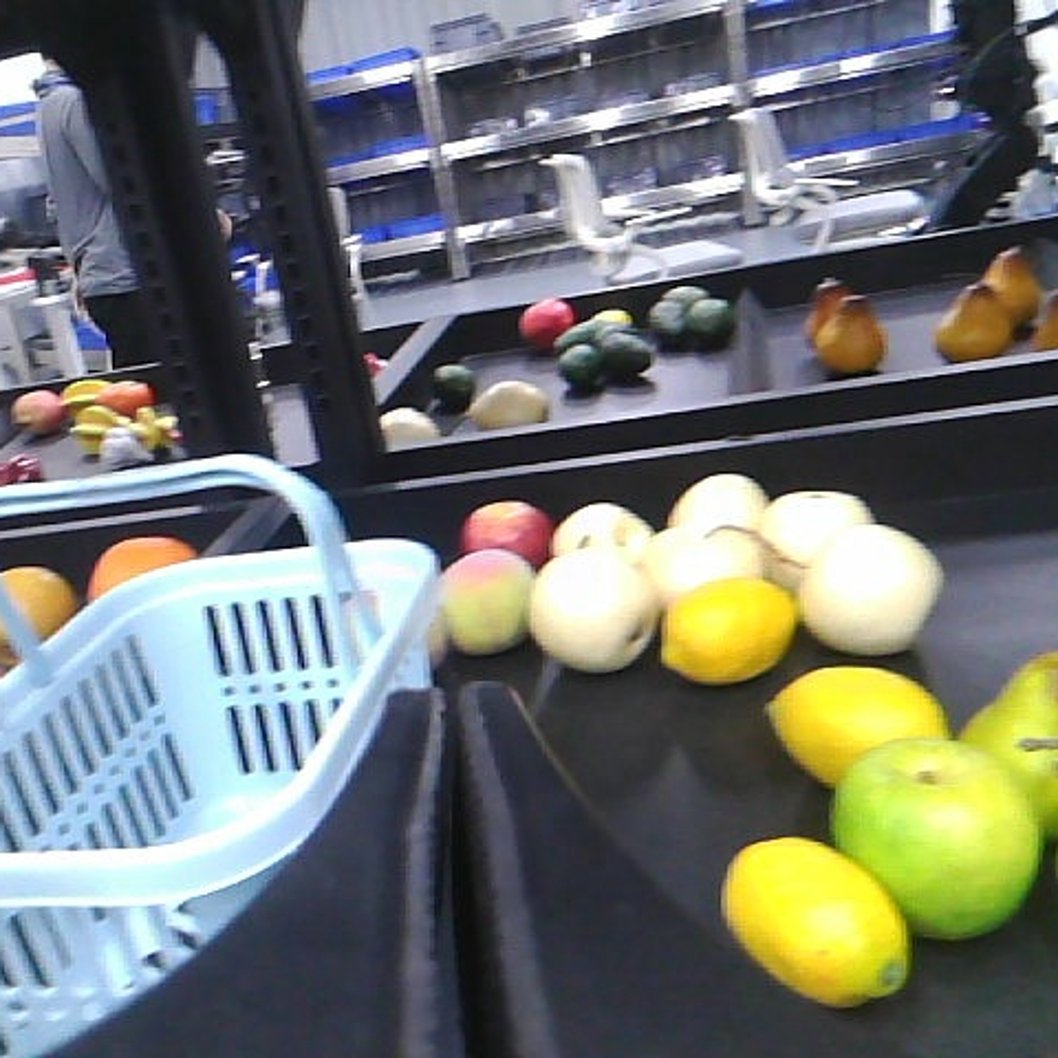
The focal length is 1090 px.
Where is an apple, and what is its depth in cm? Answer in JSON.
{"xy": [929, 814], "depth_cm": 44.1}
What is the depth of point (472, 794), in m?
0.10
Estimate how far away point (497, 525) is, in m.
0.85
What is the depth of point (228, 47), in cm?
89.9
